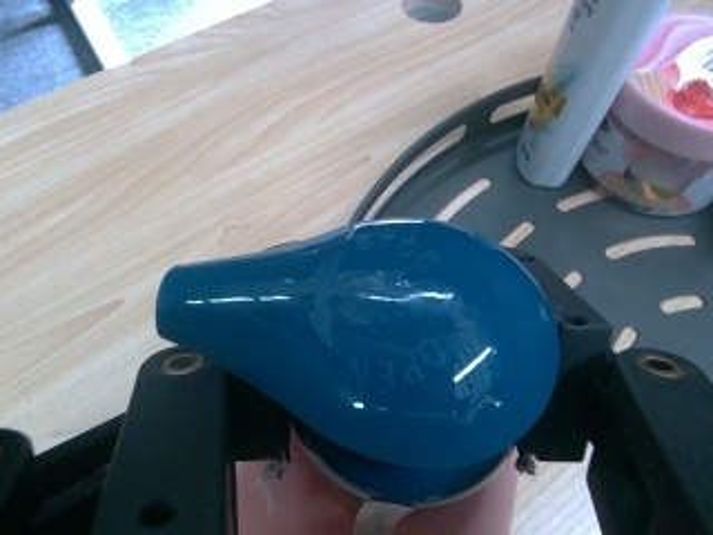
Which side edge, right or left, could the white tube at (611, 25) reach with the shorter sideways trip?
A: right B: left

A

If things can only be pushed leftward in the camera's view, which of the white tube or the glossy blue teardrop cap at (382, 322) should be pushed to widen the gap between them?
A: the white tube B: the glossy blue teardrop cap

B

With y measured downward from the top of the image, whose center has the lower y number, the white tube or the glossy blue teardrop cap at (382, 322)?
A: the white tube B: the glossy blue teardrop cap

A

